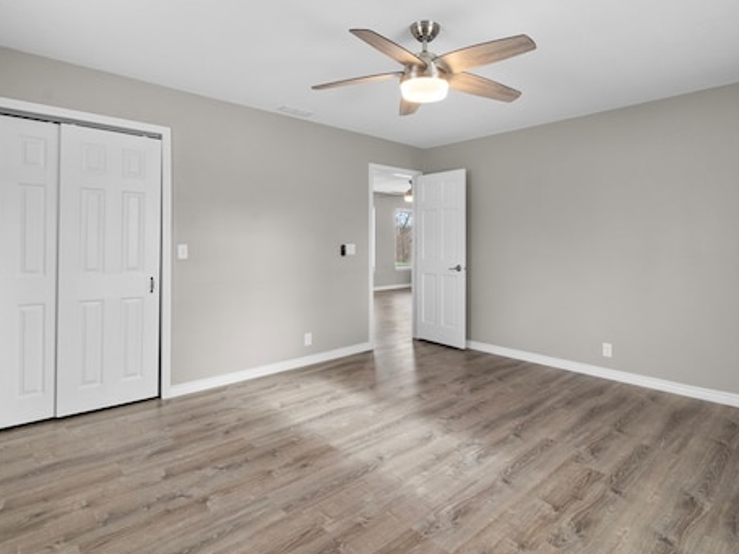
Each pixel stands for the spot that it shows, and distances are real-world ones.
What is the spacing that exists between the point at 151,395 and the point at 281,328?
123 centimetres

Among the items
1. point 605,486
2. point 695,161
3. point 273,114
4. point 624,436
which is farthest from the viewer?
point 273,114

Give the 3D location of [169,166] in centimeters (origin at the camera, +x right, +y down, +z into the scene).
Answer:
(-164, -93, 361)

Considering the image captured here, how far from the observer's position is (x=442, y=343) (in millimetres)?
5423

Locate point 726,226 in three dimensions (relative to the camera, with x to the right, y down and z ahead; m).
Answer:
(2.91, -0.41, 3.29)

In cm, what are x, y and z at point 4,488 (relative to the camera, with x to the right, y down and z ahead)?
(-193, 111, 248)

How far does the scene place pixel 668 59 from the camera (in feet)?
9.13

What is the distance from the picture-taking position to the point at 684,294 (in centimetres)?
356

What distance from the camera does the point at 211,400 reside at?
3.68 metres

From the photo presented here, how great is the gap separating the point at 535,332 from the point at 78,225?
14.1 ft

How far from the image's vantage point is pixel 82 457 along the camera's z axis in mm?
2793

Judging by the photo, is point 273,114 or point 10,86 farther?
point 273,114

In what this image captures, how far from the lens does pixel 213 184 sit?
152 inches

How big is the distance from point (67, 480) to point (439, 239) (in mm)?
4128

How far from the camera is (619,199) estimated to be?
3.90m

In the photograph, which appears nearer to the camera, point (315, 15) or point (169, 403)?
point (315, 15)

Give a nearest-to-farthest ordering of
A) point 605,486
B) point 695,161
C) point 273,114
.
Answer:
point 605,486
point 695,161
point 273,114

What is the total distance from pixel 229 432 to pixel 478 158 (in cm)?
391

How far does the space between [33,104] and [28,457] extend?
7.55ft

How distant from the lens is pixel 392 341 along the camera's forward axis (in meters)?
5.64

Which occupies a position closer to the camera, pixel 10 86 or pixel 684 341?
pixel 10 86

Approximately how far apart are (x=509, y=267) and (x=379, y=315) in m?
3.18

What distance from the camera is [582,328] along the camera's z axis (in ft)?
13.9
